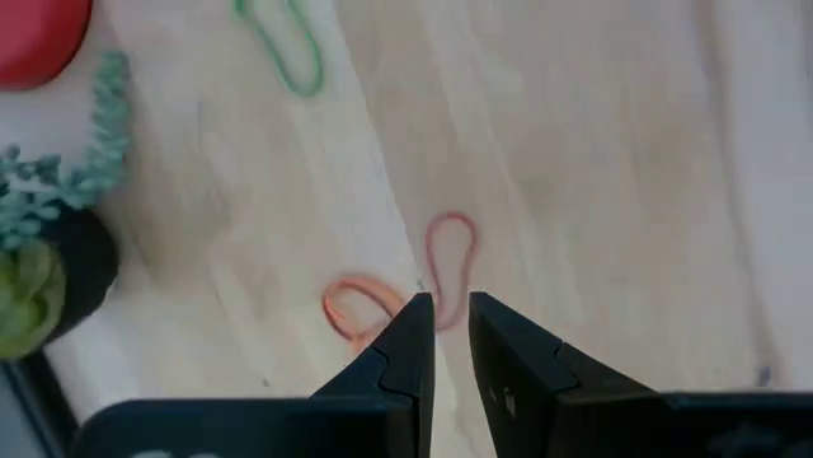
How far must I push the gripper forward so the fingertips line up with the small potted plant at 45,261 (cm)? Just the number.
=> 11.0
Tell me the sideways distance I'd have to cover to line up with the small potted plant at 45,261. Use cm.
=> left by 21.3
